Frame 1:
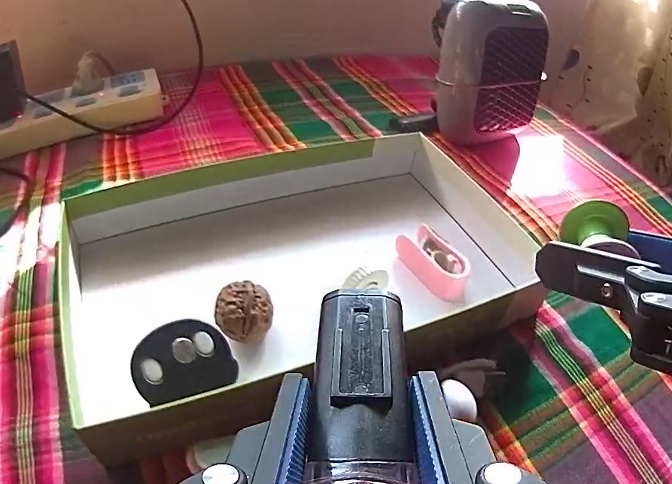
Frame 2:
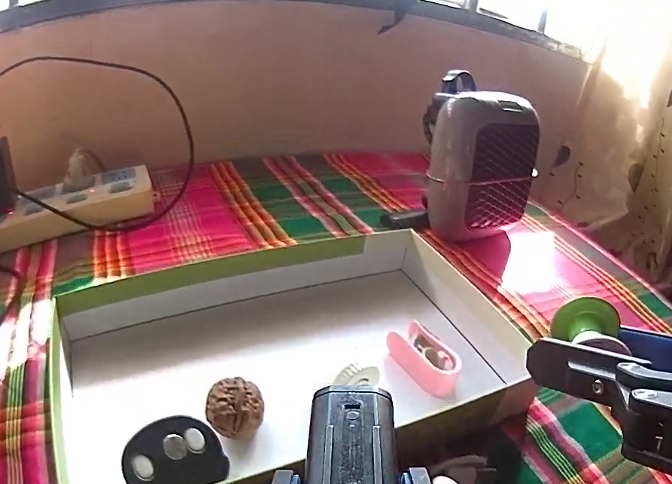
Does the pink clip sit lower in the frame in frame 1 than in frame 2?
No.

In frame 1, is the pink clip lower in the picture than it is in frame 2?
No.

